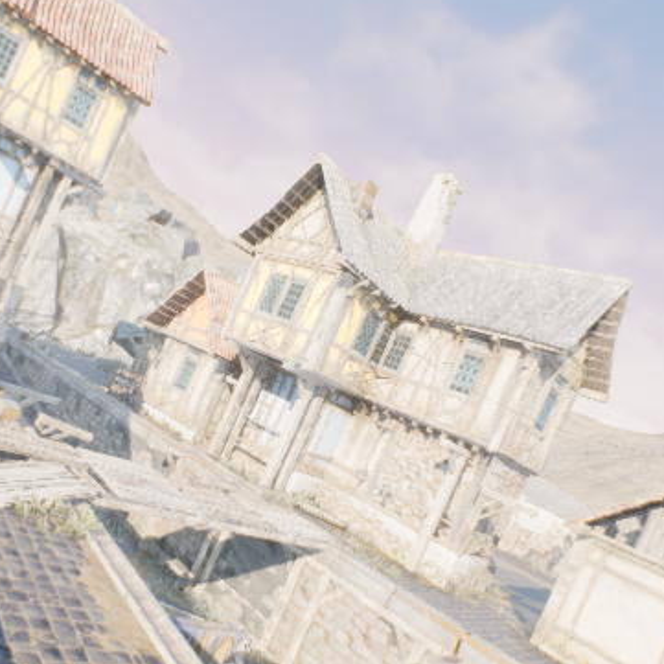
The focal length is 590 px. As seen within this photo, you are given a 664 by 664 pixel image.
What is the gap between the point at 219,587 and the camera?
51.4 feet

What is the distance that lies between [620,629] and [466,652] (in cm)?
428

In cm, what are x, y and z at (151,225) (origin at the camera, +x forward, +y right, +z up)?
(5997, -1876, 1078)

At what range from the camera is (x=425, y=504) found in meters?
17.3

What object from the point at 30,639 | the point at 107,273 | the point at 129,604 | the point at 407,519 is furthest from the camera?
the point at 107,273

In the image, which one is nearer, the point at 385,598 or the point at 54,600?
the point at 54,600

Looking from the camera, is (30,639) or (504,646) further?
(504,646)

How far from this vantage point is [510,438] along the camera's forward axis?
54.7 ft

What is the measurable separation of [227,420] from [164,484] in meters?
7.40

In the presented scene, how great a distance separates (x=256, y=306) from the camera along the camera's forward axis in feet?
61.7

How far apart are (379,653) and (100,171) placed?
1646 cm

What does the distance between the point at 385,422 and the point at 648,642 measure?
872 cm

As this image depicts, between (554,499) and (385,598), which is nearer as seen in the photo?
(385,598)

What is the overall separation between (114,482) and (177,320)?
14.0m

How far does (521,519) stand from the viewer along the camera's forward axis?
33796 mm

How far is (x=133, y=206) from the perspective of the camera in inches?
2385

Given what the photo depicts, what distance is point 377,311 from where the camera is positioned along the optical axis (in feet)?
55.0

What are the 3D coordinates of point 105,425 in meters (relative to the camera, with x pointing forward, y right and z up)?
(21.25, -8.63, -3.59)

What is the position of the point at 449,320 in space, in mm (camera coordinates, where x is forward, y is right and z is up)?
(17936, 3347, 236)

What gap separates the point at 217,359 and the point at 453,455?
31.8ft

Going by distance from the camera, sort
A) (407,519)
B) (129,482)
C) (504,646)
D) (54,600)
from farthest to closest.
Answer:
(407,519), (504,646), (129,482), (54,600)

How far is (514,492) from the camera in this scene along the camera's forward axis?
18.5m

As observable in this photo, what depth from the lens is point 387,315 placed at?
1890 cm
